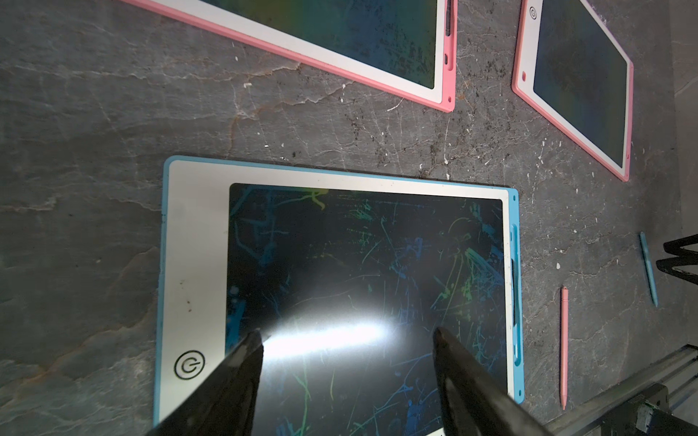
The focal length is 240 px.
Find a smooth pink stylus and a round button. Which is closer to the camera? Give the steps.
Smooth pink stylus: at (563, 294), depth ≈ 27.0 cm
Round button: at (190, 362), depth ≈ 12.1 cm
Comparison: 12.1 < 27.0
Closer: round button
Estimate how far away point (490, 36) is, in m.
0.242
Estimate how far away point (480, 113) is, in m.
0.230
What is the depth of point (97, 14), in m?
0.115
